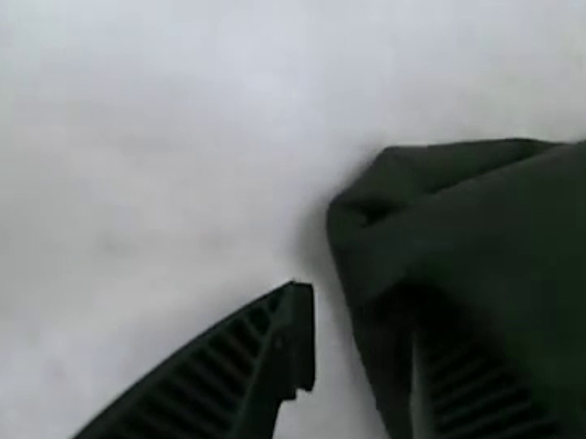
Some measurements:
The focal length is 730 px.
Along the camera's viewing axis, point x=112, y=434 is 9.5 cm out.
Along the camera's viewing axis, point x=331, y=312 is 13.3 cm out.
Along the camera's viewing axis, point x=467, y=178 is 11.9 cm out.
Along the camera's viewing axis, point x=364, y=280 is 12.7 cm out.
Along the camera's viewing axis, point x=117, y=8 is 11.4 cm out.
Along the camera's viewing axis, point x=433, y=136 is 12.0 cm out.
